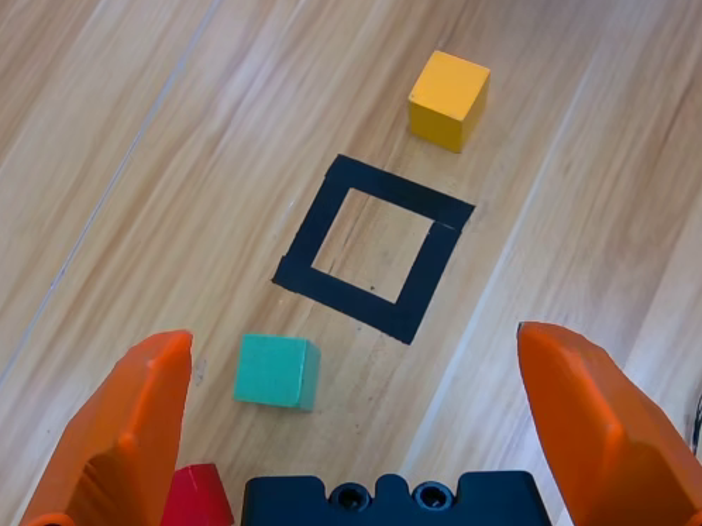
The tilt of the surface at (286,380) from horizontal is 0°.
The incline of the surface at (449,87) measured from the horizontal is 2°.
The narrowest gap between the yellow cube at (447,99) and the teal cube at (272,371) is 16 cm.
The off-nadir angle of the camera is 20°.
